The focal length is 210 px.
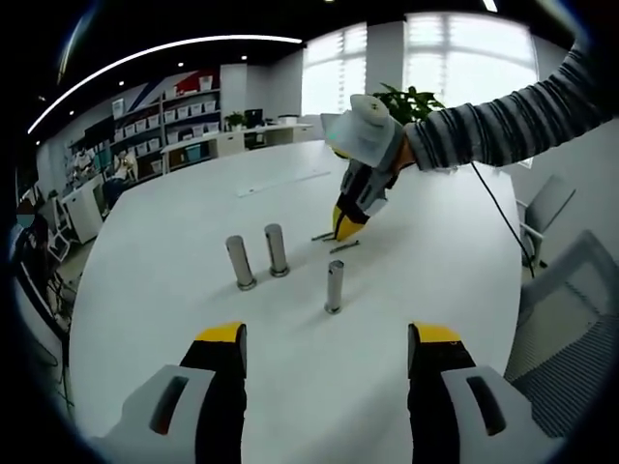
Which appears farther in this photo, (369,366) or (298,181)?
(298,181)

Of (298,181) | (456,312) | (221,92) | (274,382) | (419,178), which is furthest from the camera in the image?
(221,92)

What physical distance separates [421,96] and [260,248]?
0.85 metres

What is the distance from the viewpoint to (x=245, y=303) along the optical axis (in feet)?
0.69

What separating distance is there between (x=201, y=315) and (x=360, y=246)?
0.778 ft

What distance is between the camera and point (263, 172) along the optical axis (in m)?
0.62

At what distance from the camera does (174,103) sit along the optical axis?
301.7 cm

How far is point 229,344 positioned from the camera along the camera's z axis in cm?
7.9

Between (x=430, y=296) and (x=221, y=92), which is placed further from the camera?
(x=221, y=92)

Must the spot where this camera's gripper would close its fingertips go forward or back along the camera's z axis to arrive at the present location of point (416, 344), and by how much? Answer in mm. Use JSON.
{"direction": "back", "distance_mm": 35}

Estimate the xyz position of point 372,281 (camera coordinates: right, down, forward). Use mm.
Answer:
(63, 55, 244)

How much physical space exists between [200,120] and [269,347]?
5.24 metres

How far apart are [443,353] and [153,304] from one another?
299 millimetres

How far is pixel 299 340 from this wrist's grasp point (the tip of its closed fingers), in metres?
0.08

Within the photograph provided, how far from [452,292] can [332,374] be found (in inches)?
7.24

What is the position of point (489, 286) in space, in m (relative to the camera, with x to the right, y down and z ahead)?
(0.251, 0.074, 0.224)

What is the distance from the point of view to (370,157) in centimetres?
20.2

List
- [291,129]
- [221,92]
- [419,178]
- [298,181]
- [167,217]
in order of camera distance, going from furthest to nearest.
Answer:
[221,92] → [291,129] → [419,178] → [298,181] → [167,217]

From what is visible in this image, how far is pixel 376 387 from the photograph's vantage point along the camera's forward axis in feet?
0.45

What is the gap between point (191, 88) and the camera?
3131 millimetres

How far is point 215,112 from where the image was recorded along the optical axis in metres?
3.72

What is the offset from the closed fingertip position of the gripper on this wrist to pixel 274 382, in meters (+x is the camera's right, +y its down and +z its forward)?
(-0.045, 0.066, 0.025)

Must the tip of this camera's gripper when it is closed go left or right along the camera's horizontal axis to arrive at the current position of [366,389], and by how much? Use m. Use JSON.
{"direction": "right", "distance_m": 0.034}

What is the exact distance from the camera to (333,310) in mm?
206

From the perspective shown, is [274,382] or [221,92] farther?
[221,92]

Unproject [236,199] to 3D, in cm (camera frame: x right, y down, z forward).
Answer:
(-20.0, -8.8, 44.4)

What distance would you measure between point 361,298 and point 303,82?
471.0 cm
